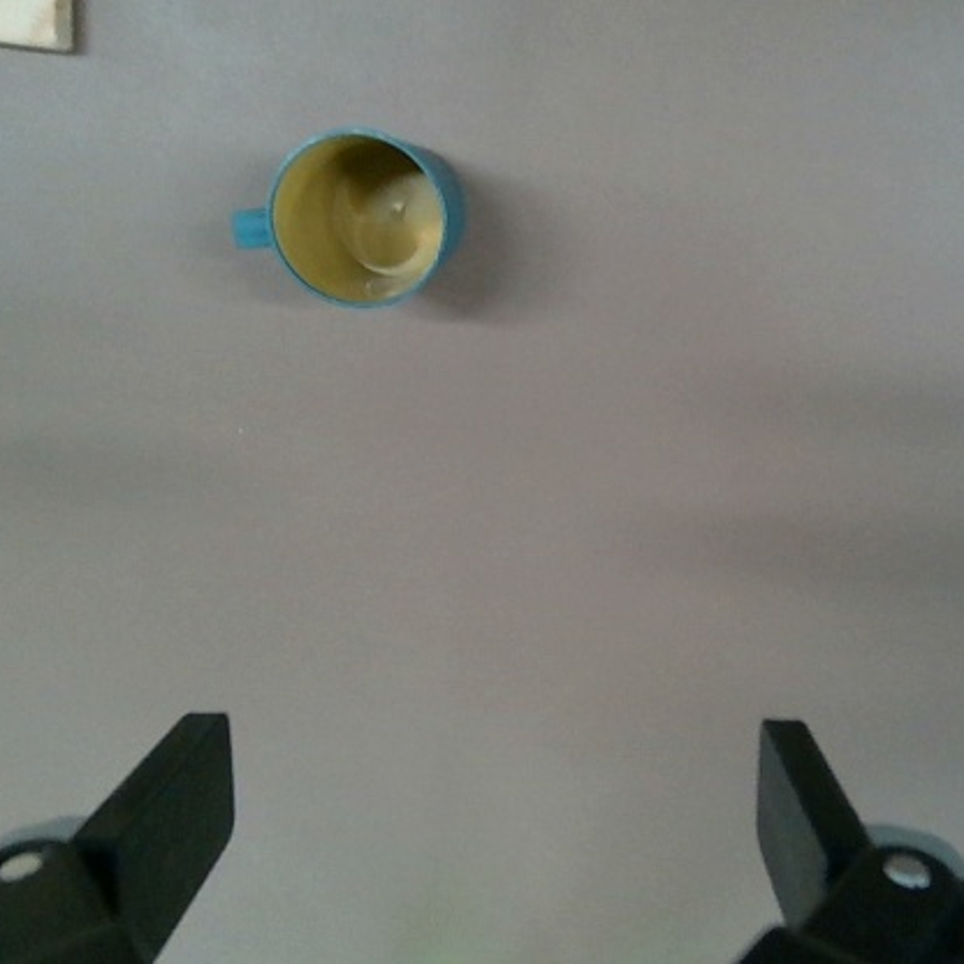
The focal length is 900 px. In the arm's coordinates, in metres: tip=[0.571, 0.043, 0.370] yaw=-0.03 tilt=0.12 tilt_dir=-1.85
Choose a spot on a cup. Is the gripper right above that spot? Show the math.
Cup: pixel (360, 216)
Where the gripper would land: (557, 368)
Gap right in the picture ≈ -0.111 m
Gap up in the picture ≈ 0.088 m
Picture right, in the arm's axes = (cos(yaw), sin(yaw)) = (cos(-0.03), sin(-0.03)) = (1.000, -0.030)
Picture up, in the arm's axes = (-sin(yaw), cos(yaw)) = (0.030, 1.000)
Move = gap right × picture right + gap up × picture up = -0.111 × (1.000, -0.030) + 0.088 × (0.030, 1.000) = (-0.108, 0.091) m
Target = tip + move = (0.571, 0.043) + (-0.108, 0.091) = (0.463, 0.134) m
Length of the move = √((-0.108)² + 0.091²) = 0.141 m
Lined up (within 0.02 m)? 0.141 ≥ 0.02, so no
